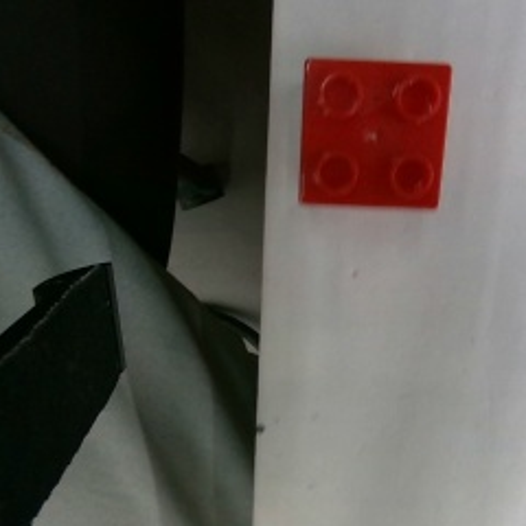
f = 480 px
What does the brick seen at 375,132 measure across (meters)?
0.030 meters wide.
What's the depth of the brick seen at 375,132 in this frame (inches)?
The camera is 4.0 inches from the brick seen at 375,132.
